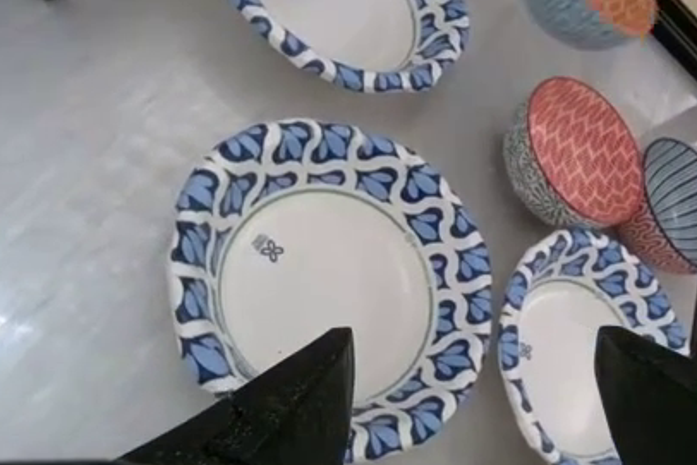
Input: Are the gripper fingertips closer than 20 inches to the grey-patterned bowl at <536, 193>? (Y/N)
Output: Y
